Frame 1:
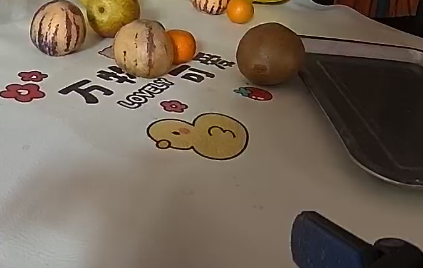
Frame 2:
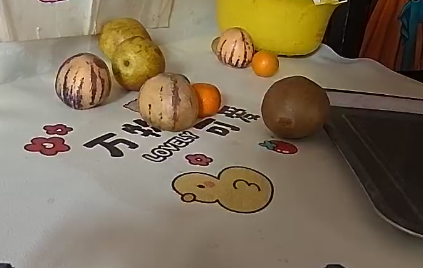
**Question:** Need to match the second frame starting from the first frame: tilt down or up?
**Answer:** up

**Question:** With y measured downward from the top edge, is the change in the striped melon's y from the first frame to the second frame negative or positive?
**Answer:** positive

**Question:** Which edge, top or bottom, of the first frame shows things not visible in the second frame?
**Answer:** bottom

